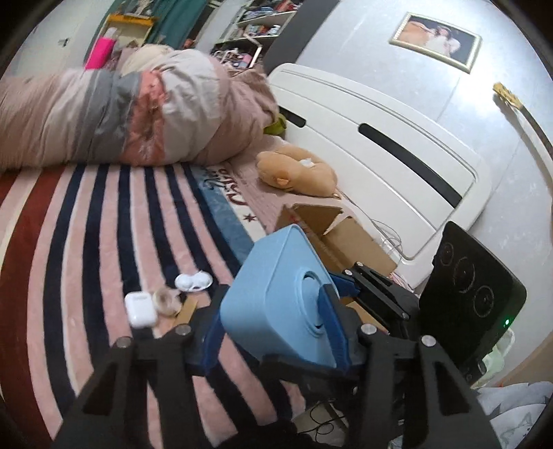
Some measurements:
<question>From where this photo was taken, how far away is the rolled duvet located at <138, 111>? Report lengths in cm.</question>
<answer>37.5 cm</answer>
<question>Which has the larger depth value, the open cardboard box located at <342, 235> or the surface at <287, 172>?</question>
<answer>the surface at <287, 172></answer>
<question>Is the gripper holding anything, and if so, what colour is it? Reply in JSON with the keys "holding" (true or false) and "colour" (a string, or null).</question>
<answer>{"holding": true, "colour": "light blue"}</answer>
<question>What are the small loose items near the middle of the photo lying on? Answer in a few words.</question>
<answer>on the bed</answer>
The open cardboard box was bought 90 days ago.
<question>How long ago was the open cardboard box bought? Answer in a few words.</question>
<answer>90 days ago</answer>
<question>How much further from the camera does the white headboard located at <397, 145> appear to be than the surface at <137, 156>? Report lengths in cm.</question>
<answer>23.2 cm</answer>
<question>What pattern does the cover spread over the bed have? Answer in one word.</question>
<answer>stripes</answer>
